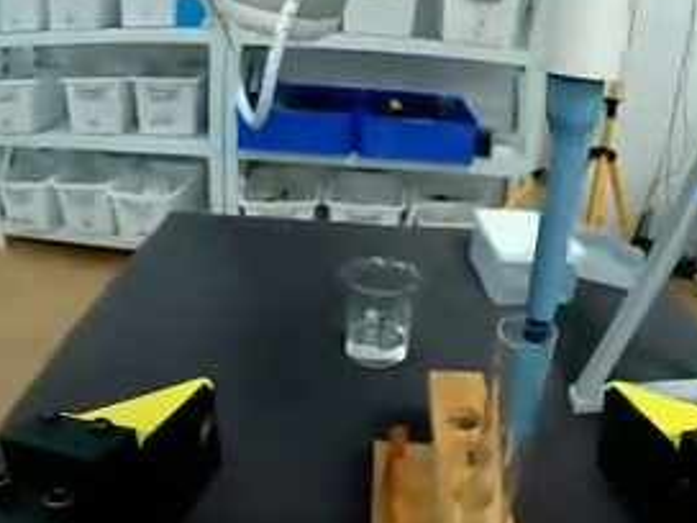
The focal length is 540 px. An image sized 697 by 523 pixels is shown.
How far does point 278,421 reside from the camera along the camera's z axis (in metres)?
0.42

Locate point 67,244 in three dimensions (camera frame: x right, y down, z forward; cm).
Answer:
(-131.2, -4.6, 228.6)

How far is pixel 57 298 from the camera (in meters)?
1.89

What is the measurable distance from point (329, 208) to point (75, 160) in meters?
1.23

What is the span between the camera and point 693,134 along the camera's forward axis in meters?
2.26

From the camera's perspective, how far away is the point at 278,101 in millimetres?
2117

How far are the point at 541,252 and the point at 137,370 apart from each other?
402mm

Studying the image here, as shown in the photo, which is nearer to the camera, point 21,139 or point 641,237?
point 21,139

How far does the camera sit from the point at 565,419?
41.8cm

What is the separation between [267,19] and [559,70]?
0.948ft

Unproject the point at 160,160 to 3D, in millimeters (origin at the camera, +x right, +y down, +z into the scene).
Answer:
(-843, -429, 2275)

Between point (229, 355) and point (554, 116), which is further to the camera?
point (229, 355)

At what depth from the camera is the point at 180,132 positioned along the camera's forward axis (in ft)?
6.59

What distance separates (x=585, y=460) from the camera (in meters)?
0.37

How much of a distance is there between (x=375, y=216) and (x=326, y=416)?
165.5 centimetres

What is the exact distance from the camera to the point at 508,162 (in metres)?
1.93

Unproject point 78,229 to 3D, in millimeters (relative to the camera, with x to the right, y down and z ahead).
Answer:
(-1158, -108, 2106)

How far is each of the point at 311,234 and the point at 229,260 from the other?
5.16 inches

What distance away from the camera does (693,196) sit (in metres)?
0.33

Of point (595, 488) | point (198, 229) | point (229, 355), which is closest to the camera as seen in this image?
point (595, 488)

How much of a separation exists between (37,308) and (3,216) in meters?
0.64

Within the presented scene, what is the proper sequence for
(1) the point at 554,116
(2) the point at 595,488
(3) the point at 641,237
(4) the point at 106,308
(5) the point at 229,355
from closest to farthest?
(1) the point at 554,116, (2) the point at 595,488, (5) the point at 229,355, (4) the point at 106,308, (3) the point at 641,237

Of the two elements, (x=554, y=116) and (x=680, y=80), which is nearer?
(x=554, y=116)
